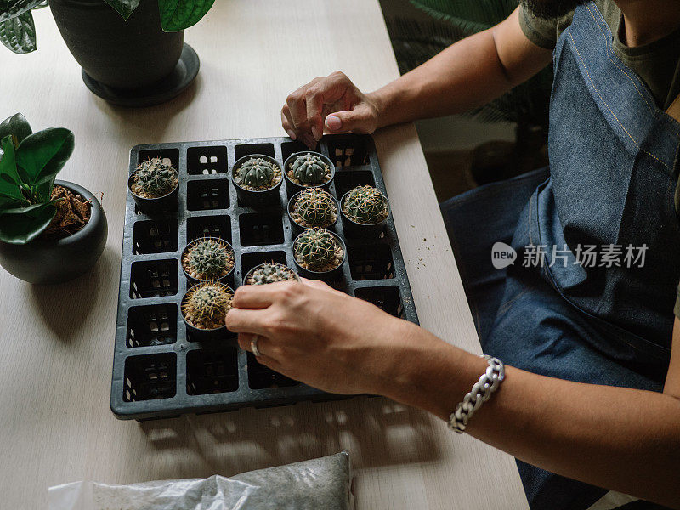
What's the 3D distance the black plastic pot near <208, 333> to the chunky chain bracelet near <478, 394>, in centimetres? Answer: 25.3 cm
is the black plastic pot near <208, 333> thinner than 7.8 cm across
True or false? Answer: True
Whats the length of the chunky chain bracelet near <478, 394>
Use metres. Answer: 0.073 m or so.
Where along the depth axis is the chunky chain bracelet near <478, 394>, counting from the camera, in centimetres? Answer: 62.7 cm.
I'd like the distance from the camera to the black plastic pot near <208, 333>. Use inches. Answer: It's 26.5 in away.
